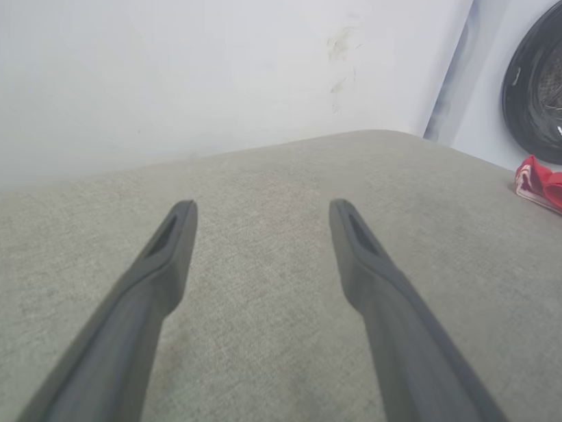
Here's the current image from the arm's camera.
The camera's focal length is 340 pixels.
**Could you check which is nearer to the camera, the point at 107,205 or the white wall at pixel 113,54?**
point at 107,205

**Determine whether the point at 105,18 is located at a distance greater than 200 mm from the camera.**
yes

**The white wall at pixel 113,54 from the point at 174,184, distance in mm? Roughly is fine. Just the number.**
253

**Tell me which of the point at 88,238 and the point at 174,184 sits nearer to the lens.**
point at 88,238

